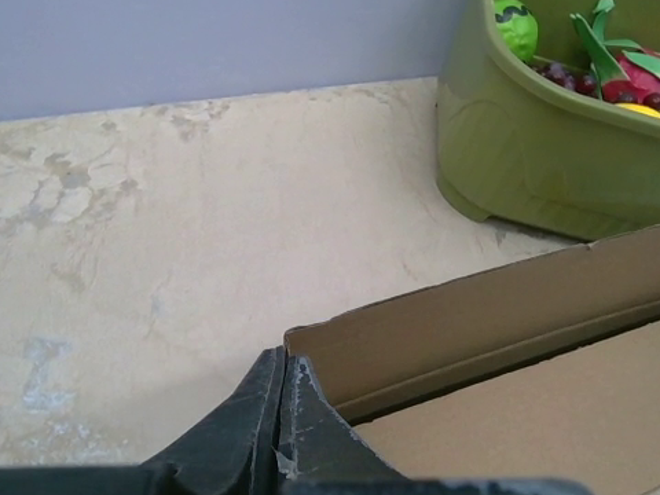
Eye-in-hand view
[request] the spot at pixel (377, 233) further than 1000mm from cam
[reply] no
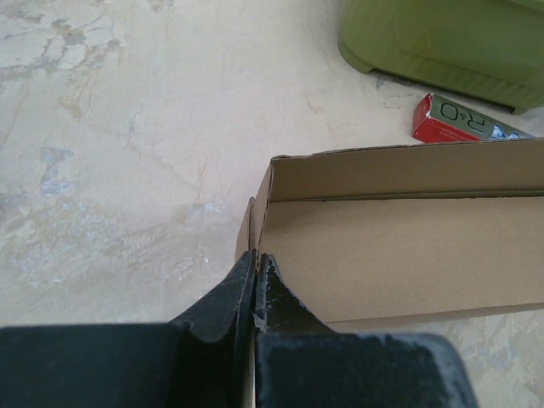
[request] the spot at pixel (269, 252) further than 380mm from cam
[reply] no
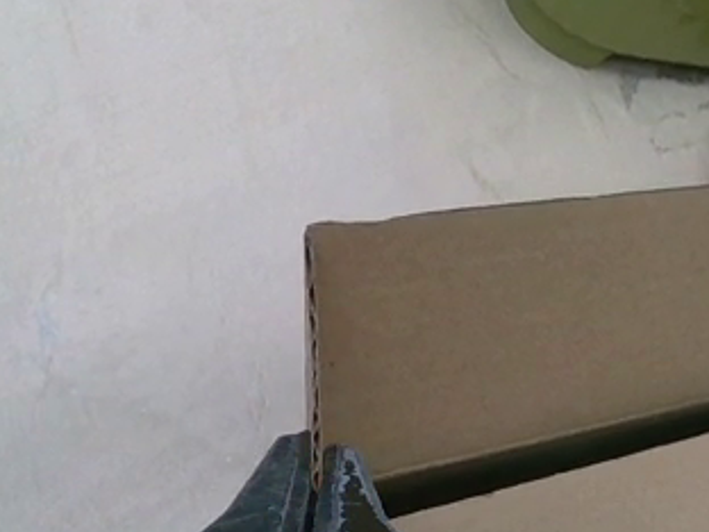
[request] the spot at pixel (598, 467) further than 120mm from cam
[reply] yes
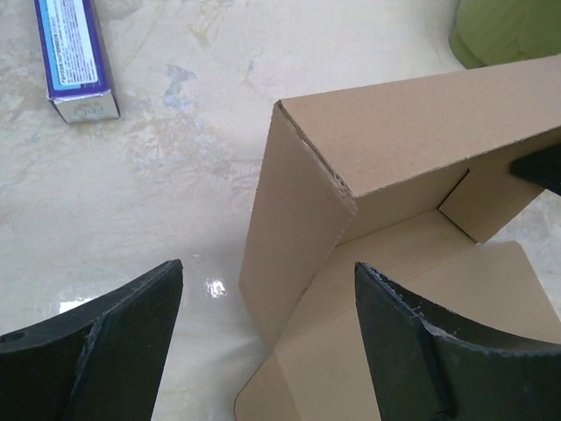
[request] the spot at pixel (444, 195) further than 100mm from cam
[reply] yes
